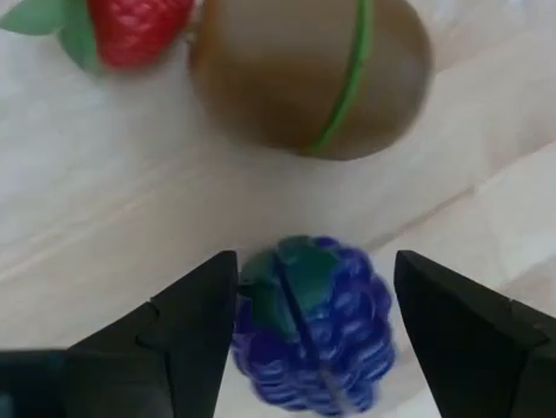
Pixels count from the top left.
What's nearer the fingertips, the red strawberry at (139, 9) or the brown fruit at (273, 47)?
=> The brown fruit.
